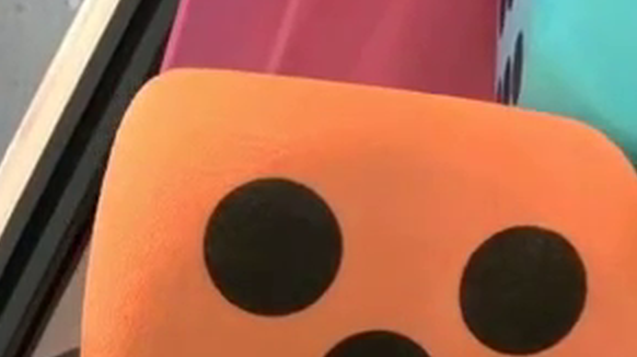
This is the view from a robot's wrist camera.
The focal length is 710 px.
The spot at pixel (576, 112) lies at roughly 14 cm from the camera.
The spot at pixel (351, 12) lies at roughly 24 cm from the camera.
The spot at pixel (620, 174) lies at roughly 10 cm from the camera.
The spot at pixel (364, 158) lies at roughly 9 cm from the camera.
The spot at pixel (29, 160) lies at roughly 23 cm from the camera.
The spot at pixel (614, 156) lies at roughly 10 cm from the camera.
